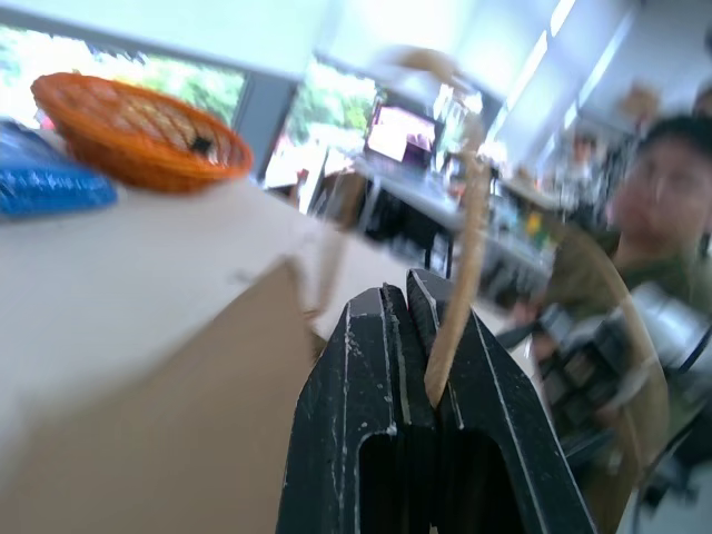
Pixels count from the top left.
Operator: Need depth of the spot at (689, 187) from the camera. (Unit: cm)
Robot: 80.8cm.
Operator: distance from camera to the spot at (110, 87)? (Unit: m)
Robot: 0.624m.
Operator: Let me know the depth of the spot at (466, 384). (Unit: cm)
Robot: 6.0cm.
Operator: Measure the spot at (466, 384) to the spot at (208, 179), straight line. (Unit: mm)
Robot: 577mm.
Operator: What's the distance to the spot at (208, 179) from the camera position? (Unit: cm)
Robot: 58.1cm.
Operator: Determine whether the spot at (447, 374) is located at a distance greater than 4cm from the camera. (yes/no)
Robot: Yes.
